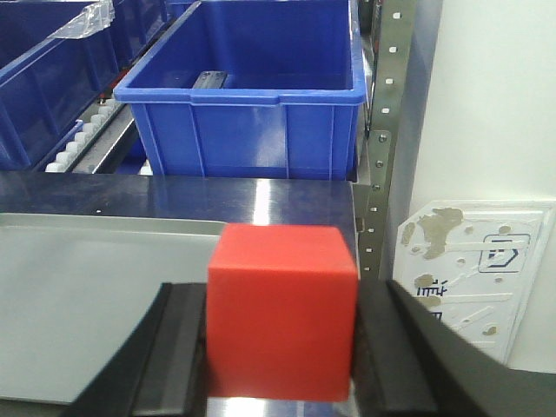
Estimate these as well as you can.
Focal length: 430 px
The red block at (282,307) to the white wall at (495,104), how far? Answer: approx 0.837 metres
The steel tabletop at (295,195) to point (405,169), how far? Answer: approx 0.407 metres
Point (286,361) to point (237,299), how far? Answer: approx 0.020 metres
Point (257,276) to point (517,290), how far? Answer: approx 1.089 metres
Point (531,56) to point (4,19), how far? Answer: approx 1.122 metres
